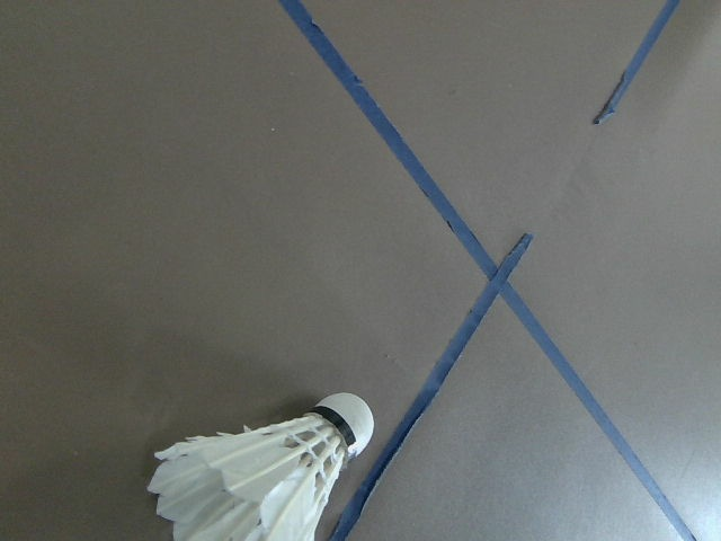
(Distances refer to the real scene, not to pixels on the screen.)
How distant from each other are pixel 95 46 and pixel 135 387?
12.7 cm

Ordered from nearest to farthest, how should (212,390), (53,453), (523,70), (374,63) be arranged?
1. (53,453)
2. (212,390)
3. (374,63)
4. (523,70)

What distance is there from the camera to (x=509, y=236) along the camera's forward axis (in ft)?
1.000

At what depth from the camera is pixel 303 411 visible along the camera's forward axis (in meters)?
0.238

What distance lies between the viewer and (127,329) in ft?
0.653

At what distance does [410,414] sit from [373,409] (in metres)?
0.024

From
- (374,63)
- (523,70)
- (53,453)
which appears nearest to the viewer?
(53,453)

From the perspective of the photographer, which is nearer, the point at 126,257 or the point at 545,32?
the point at 126,257

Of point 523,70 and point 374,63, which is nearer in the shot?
point 374,63

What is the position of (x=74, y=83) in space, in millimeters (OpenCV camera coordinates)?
(-103, -71, 191)

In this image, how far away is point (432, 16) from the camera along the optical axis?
0.279 metres

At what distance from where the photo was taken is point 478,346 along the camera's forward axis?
0.295m

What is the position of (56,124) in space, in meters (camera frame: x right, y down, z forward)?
(-0.108, -0.055, 0.188)

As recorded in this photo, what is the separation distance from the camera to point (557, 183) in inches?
13.03

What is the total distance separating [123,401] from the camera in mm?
198

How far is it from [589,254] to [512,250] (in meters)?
0.073

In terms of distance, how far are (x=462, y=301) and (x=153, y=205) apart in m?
0.164

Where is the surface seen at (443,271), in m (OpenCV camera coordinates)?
(0.044, -0.005, 0.281)

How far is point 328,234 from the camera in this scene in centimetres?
24.2

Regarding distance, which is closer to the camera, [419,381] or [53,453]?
[53,453]

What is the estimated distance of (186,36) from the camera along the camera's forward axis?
21.1 centimetres

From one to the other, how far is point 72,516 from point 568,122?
1.106 ft

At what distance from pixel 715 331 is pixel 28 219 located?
0.487 m
